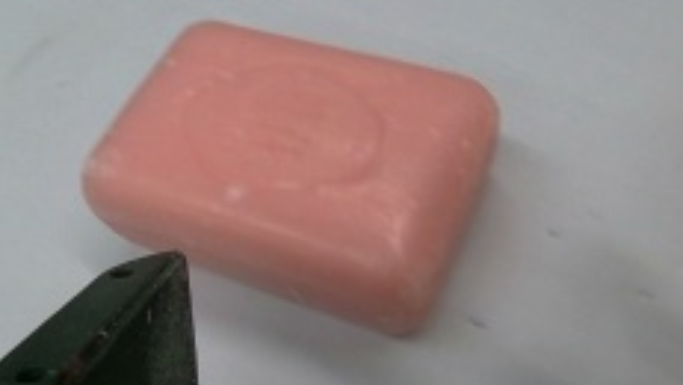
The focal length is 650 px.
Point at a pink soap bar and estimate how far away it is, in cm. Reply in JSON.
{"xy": [291, 152], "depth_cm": 12.8}
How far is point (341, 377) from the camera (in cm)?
13.4
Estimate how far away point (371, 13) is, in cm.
18.4
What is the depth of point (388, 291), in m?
0.119
